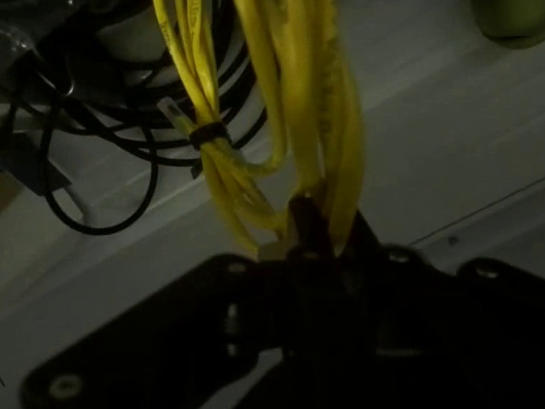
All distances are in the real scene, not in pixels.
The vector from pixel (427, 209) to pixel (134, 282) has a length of 10.6 in.
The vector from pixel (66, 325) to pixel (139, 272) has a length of 3.7 in.
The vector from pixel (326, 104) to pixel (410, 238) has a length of 13.4 in.
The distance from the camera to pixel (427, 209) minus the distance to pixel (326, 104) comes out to 12.4 in.
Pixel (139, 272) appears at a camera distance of 18.5 in.
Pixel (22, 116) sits 12.7 in from the camera.
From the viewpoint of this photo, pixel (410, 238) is 18.2 in away.
